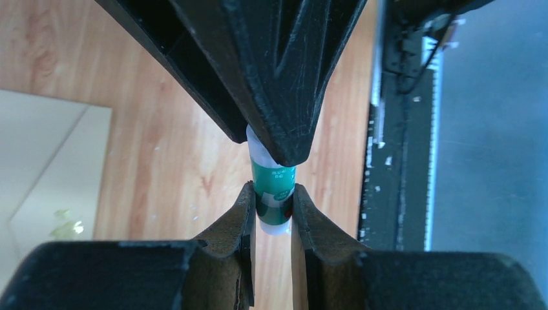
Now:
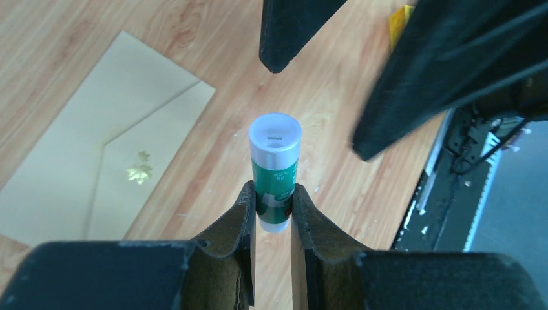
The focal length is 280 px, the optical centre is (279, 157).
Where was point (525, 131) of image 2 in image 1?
[458, 23]
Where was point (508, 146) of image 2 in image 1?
[446, 45]
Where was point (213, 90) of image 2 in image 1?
[109, 109]
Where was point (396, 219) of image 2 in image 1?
[357, 163]
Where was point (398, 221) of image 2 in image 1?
[360, 164]
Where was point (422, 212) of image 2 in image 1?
[381, 145]
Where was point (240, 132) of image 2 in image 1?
[161, 143]
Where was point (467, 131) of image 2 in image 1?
[401, 46]
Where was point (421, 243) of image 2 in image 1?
[389, 174]
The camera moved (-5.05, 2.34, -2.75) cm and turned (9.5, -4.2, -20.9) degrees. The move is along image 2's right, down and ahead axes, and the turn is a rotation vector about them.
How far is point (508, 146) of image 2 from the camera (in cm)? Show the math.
Match in image 1: (446, 45)
Lens distortion: small
With the camera's turn undone = (446, 45) rotated by (-9.5, 4.2, 20.9) degrees = (490, 161)
Disparity in x = 490 - 508 = -18 px
Pixels from centre = 490 - 279 = 211 px
Depth = (focal length * move right - pixels from centre * move ahead) / disparity = (280 * (-5.05) - 211 * (-2.75)) / (-18) = (-1414 - (-580.25)) / (-18) = -833.75 / (-18) = 46.3 cm
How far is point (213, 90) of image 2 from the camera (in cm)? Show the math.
Match in image 1: (109, 109)
Lens distortion: small
With the camera's turn undone = (109, 109) rotated by (-9.5, 4.2, 20.9) degrees = (158, 106)
Disparity in x = 158 - 213 = -55 px
Pixels from centre = 158 - 279 = -121 px
Depth = (focal length * move right - pixels from centre * move ahead) / disparity = (280 * (-5.05) - (-121) * (-2.75)) / (-55) = (-1414 - 332.75) / (-55) = -1746.75 / (-55) = 31.8 cm
